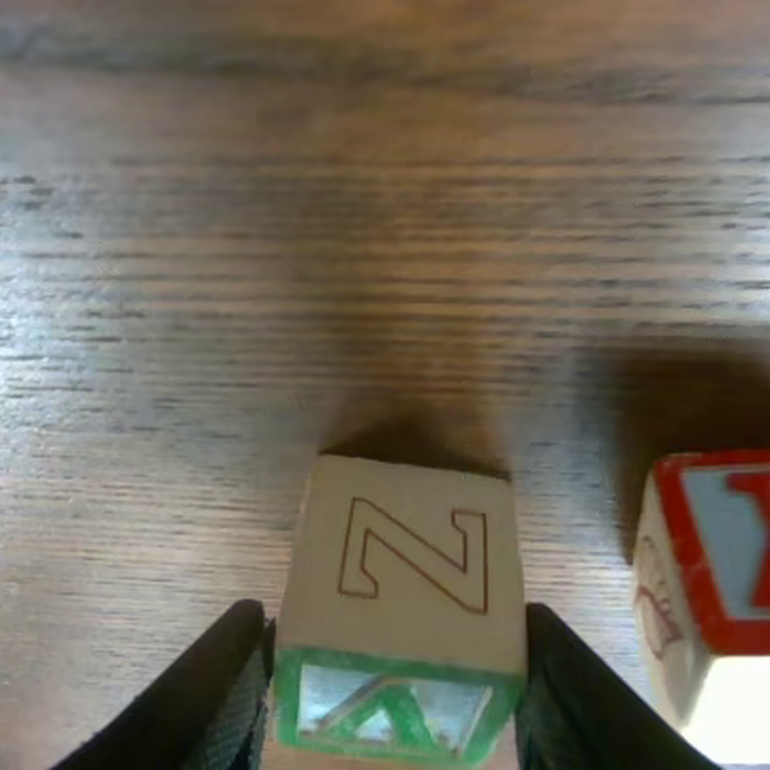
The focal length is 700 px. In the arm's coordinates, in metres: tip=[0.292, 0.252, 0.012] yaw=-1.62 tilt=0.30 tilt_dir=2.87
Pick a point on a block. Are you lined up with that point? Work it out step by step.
Block: at (401, 642)
Going straight down, the gripper lands at: (386, 637)
Offset right in the picture ≈ 0.002 m
Offset up in the picture ≈ 0.014 m
Picture right, in the arm's axes = (cos(yaw), sin(yaw)) = (cos(-1.62), sin(-1.62)) = (-0.049, -0.999)
Picture up, in the arm's axes = (-sin(yaw), cos(yaw)) = (0.999, -0.049)
Move = offset right × picture right + offset up × picture up = 0.002 × (-0.049, -0.999) + 0.014 × (0.999, -0.049) = (0.014, -0.003) m
New position = tip + move = (0.292, 0.252) + (0.014, -0.003) = (0.306, 0.249) m
Length of the move = √(0.014² + (-0.003)²) = 0.014 m
Lined up (within 0.02 m)? 0.014 < 0.02, so yes
